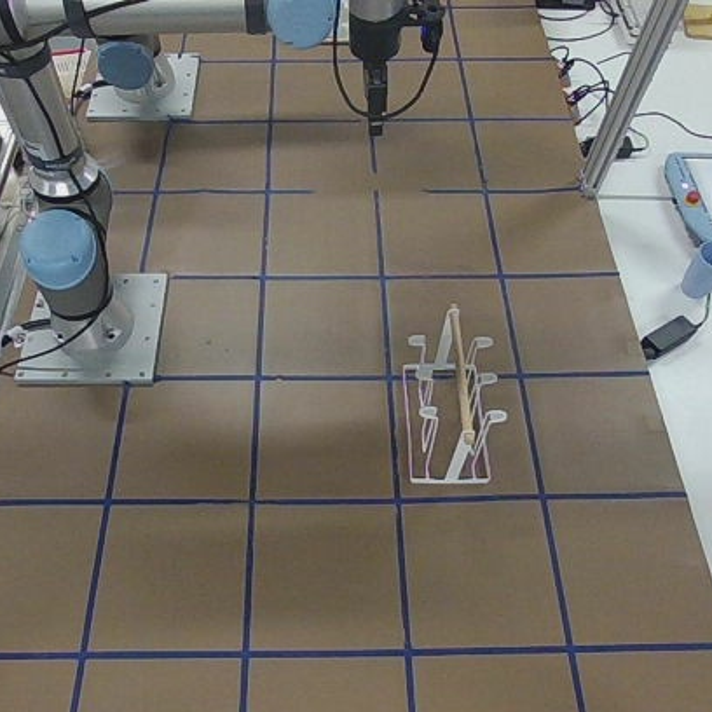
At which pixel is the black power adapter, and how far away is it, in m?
(655, 344), 1.284 m
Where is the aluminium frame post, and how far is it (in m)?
(655, 37), 1.103 m
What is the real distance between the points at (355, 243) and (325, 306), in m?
0.178
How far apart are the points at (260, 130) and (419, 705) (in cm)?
127.7
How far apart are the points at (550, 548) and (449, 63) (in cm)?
127.9
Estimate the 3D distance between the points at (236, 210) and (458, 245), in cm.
48.1
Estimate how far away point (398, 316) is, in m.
1.254
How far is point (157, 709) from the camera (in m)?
0.912
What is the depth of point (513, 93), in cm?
159.5
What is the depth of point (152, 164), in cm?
146.9
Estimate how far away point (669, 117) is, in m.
1.661
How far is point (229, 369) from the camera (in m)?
1.192
